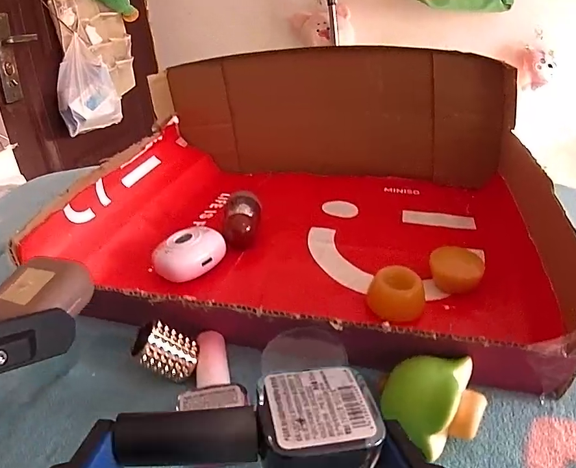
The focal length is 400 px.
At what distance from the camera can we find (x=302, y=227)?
32.7 cm

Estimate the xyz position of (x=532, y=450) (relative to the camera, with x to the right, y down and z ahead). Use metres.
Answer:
(0.121, 0.093, 0.143)

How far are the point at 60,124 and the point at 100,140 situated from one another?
7.37 inches

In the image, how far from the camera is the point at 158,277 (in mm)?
283

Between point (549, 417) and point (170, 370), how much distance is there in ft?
0.663

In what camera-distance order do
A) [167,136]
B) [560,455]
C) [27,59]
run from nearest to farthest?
[560,455] < [167,136] < [27,59]

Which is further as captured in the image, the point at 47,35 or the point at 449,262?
the point at 47,35

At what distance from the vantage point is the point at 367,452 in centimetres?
9.2

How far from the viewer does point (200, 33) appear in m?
1.375

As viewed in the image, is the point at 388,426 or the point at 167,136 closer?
the point at 388,426

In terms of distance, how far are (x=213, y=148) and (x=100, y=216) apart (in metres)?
0.167

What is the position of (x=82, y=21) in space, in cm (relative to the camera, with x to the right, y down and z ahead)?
(-58.4, -69.1, 97.6)

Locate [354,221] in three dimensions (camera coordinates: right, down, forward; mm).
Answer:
(56, -11, 333)

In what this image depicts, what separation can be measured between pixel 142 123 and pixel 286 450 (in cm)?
151.0

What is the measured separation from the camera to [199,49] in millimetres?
1412

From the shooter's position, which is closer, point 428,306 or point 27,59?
point 428,306

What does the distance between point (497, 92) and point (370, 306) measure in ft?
0.836

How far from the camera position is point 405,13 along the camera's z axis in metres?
1.171

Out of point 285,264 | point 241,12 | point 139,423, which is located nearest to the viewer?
point 139,423

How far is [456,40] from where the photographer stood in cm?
117.4

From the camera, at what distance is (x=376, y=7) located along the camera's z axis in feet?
3.886

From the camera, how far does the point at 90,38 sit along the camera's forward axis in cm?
102.3

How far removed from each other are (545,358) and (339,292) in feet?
0.446
